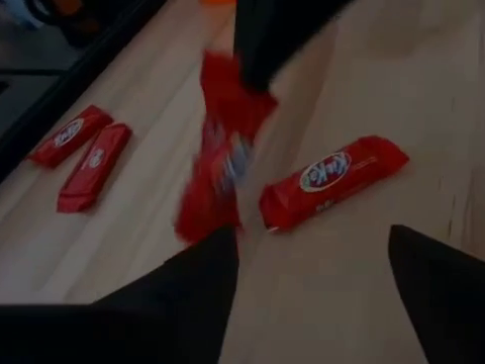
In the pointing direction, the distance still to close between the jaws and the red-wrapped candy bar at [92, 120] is 21cm.
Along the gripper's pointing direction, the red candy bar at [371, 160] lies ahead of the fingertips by 10cm.
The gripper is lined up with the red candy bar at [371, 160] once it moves 4cm to the right and 0cm up.
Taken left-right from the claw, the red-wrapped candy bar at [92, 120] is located 20cm to the left.
